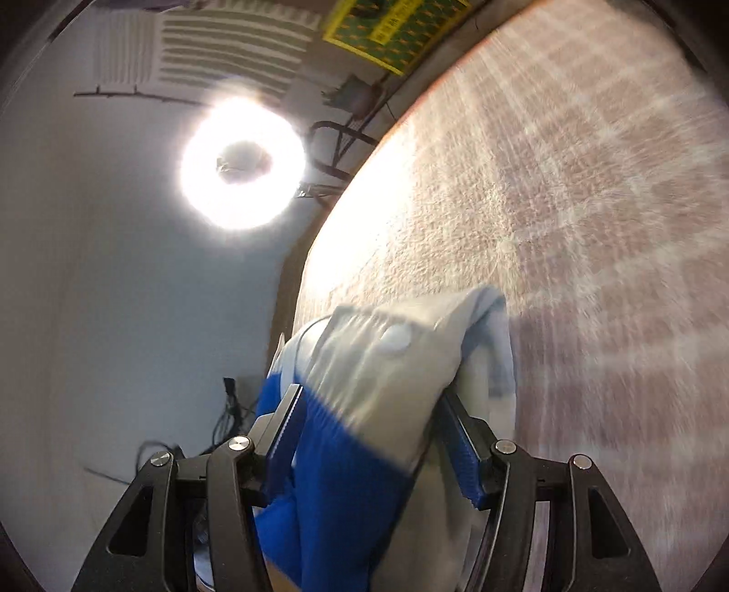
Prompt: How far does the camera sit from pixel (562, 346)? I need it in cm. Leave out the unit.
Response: 10.8

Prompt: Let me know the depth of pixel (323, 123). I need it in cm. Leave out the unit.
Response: 93.5

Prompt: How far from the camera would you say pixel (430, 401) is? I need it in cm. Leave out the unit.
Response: 10.7

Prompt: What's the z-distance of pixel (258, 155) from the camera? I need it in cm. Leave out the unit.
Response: 53.9

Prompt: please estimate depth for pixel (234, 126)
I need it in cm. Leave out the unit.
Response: 47.0

